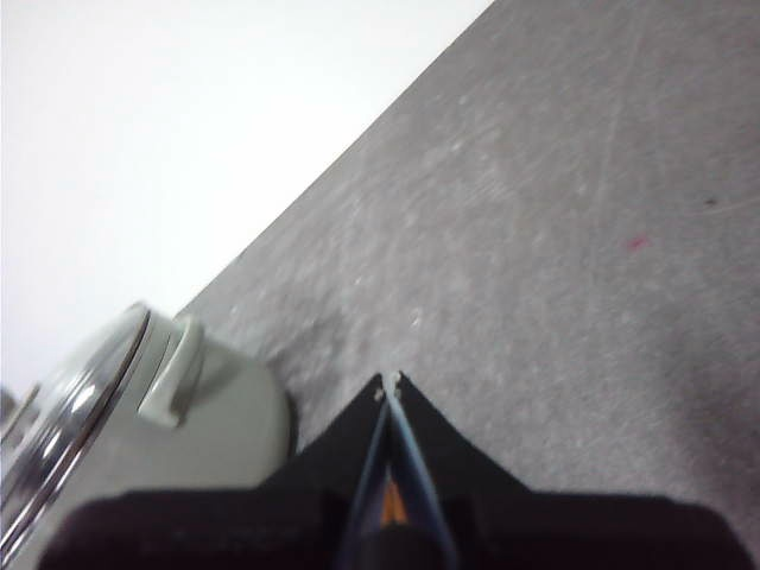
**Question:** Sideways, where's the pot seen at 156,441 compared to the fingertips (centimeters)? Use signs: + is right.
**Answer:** -13.5

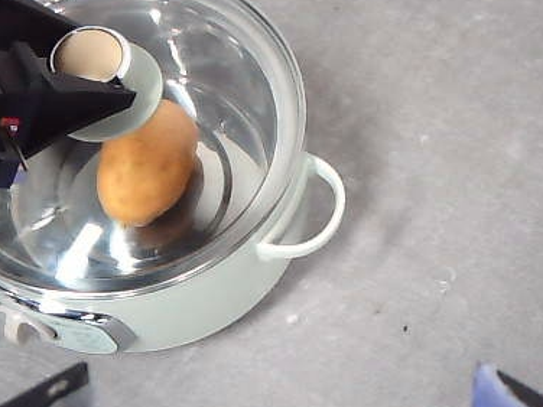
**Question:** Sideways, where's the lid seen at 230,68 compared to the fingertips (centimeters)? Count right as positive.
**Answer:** -3.6

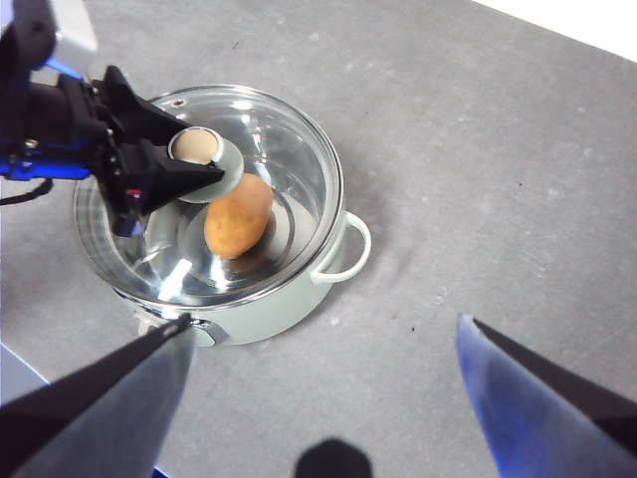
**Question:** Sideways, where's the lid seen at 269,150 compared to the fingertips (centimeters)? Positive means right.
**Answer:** -6.0

